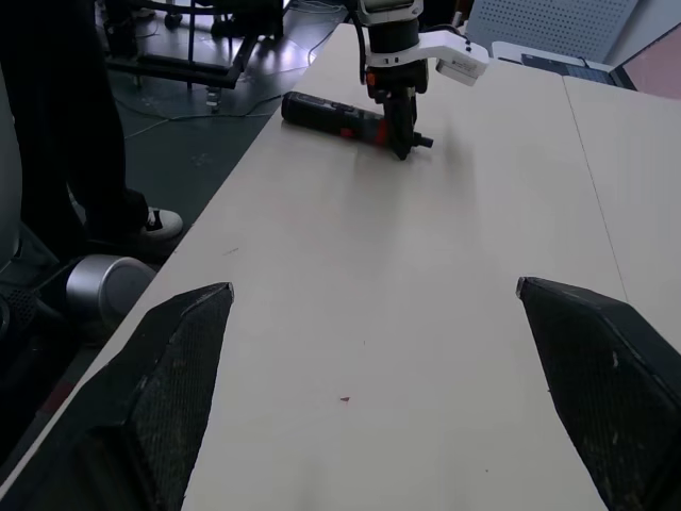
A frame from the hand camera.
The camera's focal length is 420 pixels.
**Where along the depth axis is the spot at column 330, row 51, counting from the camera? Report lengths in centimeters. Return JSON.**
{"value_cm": 61.9}

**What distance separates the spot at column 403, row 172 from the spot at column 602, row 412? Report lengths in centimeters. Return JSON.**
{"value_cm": 39.4}

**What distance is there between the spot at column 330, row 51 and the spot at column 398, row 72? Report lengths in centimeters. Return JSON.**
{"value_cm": 25.3}

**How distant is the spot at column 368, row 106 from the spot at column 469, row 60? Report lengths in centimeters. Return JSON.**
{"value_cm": 14.6}

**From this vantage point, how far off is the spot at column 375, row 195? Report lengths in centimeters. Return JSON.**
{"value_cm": 41.8}

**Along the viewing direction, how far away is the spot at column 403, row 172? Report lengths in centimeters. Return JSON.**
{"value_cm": 44.6}

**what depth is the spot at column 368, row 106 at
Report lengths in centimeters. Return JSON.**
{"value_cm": 52.4}

